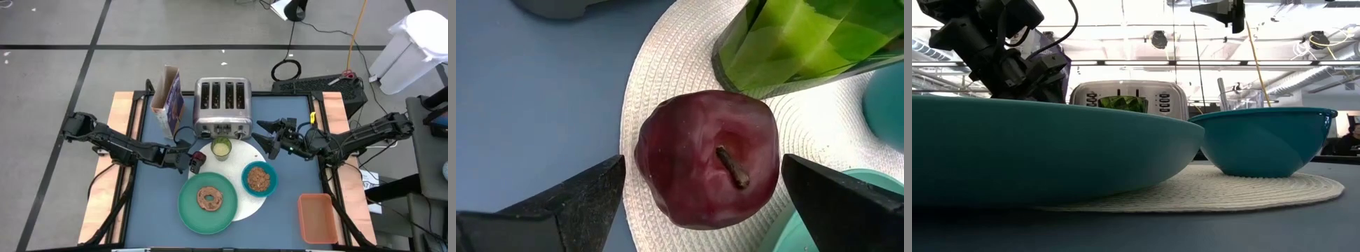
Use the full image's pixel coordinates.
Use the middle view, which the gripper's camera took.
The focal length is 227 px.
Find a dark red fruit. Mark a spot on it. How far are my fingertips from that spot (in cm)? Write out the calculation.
Where the fingertips would meet: at (702, 167), depth ≈ 11.0 cm
Dark red fruit: at (707, 160), depth ≈ 8.6 cm
Ahead = object depth − fingertip depth = 8.6 − 11.0 = -2.4 cm
Right of the fingertips ≈ 0.0 cm
Down from the fingertips ≈ -0.7 cm
Straight-line distance = √(ahead² + right² + down²) = √((-2.4)² + 0.0² + (-0.7)²) = 2.5 cm
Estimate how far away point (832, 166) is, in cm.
21.8
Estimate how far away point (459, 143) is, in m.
0.109
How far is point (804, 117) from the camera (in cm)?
21.7
